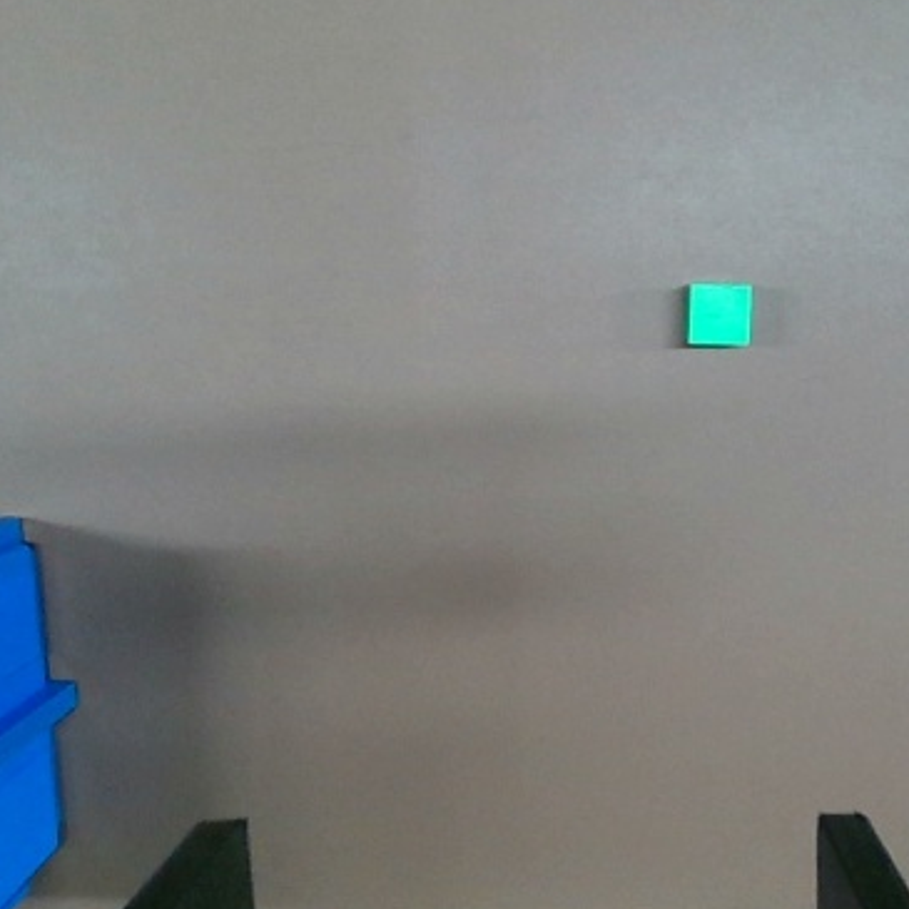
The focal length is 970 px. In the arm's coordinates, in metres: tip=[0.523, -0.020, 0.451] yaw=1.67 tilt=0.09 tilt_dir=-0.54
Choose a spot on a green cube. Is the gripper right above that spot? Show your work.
Green cube: pixel (718, 305)
Where the gripper would land: (613, 441)
Offset right in the picture ≈ 0.064 m
Offset up in the picture ≈ 0.083 m
Picture right, in the arm's axes = (cos(yaw), sin(yaw)) = (cos(1.67), sin(1.67)) = (-0.099, 0.995)
Picture up, in the arm's axes = (-sin(yaw), cos(yaw)) = (-0.995, -0.099)
Move = offset right × picture right + offset up × picture up = 0.064 × (-0.099, 0.995) + 0.083 × (-0.995, -0.099) = (-0.089, 0.055) m
Target = tip + move = (0.523, -0.020) + (-0.089, 0.055) = (0.434, 0.035) m
Distance to move = √((-0.089)² + 0.055²) = 0.105 m
Lined up (within 0.02 m)? 0.105 ≥ 0.02, so no
